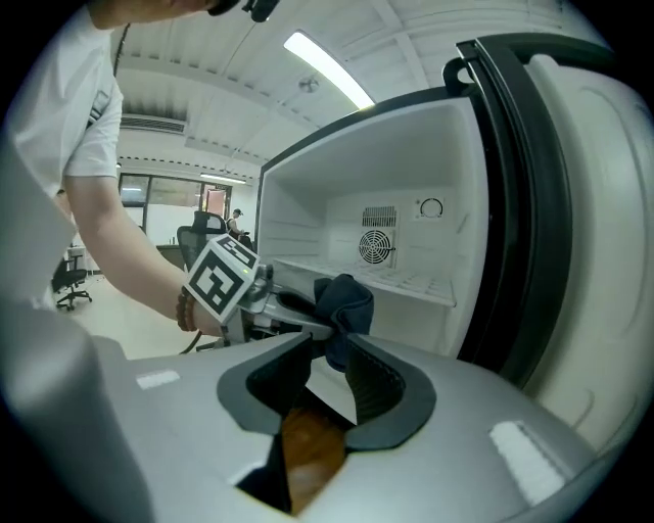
Of the pair the spot at (420, 228) and the spot at (236, 139), the one farther out is the spot at (236, 139).
Comparing how far the spot at (429, 171) and the spot at (379, 238) are from the camera, the farther is the spot at (379, 238).
Comparing how far the spot at (413, 236) and the spot at (332, 246) are from the camera, the farther is the spot at (332, 246).
The distance of the spot at (379, 238) from the spot at (332, 246) is about 6.1 inches.
The z-distance from the camera to the spot at (380, 259) is 13.8 inches.
The distance of the spot at (413, 236) from the spot at (236, 139) is about 142.3 inches.
